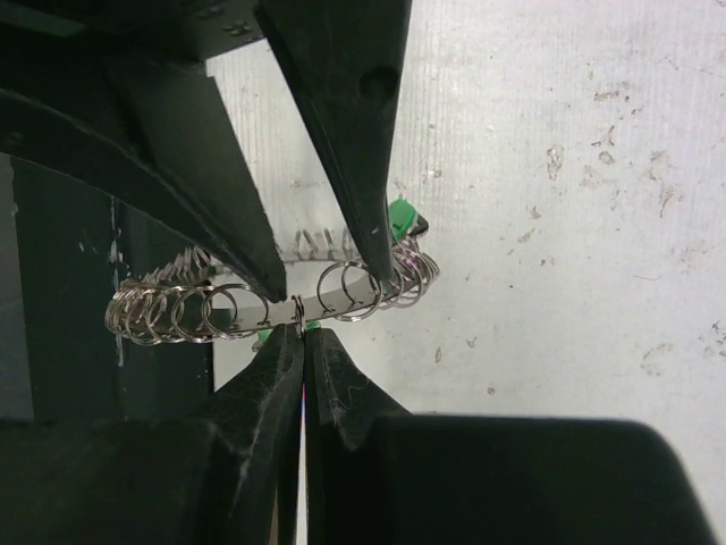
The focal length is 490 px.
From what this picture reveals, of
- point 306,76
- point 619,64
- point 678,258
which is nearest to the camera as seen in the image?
point 306,76

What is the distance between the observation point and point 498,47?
31.6 cm

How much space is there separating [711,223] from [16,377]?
0.49m

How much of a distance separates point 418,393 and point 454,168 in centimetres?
15.5

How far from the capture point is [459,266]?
0.34 m

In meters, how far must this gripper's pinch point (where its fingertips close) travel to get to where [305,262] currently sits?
0.18

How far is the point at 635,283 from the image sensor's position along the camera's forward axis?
344 millimetres

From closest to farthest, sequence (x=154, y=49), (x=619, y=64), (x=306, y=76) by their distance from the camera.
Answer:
(x=306, y=76), (x=154, y=49), (x=619, y=64)

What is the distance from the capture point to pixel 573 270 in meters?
0.34

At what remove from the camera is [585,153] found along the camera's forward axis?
1.079ft

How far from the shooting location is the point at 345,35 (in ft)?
0.27

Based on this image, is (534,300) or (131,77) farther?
(534,300)

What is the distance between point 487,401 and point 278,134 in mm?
231

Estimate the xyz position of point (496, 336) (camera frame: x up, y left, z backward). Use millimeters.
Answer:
(-44, -90, -346)

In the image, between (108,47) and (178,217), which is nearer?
(108,47)

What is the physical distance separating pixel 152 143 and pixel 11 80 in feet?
0.10

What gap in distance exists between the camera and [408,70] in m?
0.32

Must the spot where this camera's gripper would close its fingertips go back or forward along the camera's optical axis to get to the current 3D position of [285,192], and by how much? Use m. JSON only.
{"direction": "forward", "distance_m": 0.176}

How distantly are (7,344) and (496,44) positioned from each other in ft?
1.29

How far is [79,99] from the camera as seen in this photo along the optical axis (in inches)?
3.11

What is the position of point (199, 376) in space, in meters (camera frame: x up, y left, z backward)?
(-0.074, 0.117, -0.342)

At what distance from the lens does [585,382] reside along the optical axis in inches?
13.91

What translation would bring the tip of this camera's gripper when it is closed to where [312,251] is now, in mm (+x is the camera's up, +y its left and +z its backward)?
(32, 16, -181)

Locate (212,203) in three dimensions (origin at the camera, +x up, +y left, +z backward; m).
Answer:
(0.017, 0.037, -0.118)

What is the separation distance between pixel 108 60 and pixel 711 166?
1.195 feet

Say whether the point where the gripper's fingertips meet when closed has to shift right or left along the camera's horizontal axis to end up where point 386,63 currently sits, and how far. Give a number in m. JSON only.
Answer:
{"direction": "right", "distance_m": 0.022}
